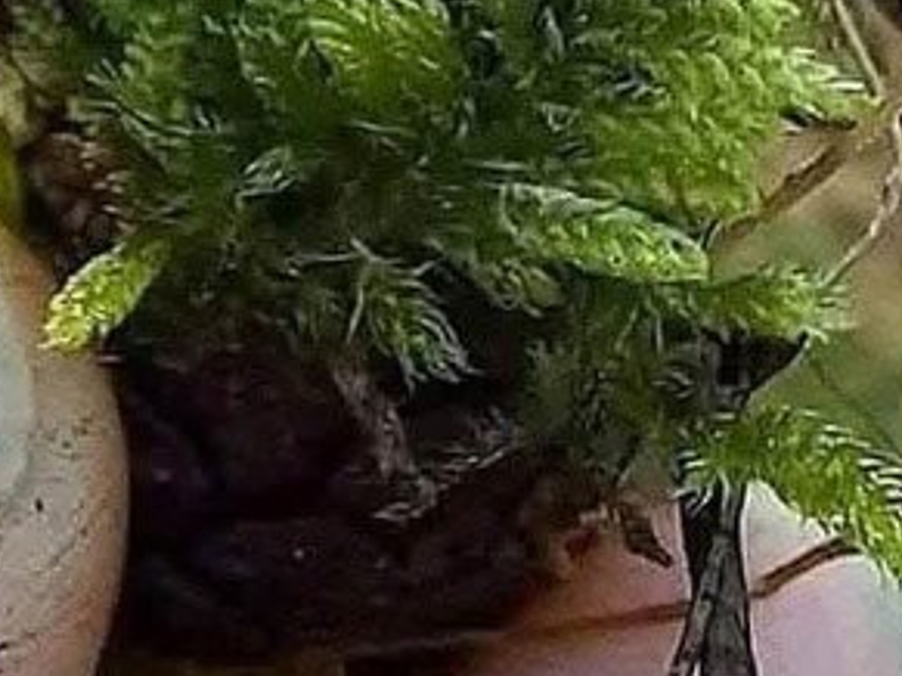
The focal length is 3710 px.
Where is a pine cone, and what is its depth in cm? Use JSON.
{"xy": [323, 510], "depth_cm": 15.0}
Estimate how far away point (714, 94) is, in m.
0.141
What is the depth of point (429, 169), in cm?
14.2
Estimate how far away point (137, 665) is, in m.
0.163
